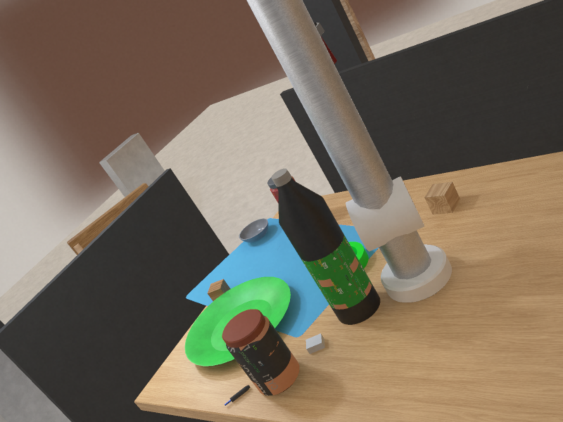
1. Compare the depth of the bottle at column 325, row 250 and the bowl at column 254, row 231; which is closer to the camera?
The bottle
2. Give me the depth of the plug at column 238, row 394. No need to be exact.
Roughly 1.0 m
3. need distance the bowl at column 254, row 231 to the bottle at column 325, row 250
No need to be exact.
Roughly 0.6 m
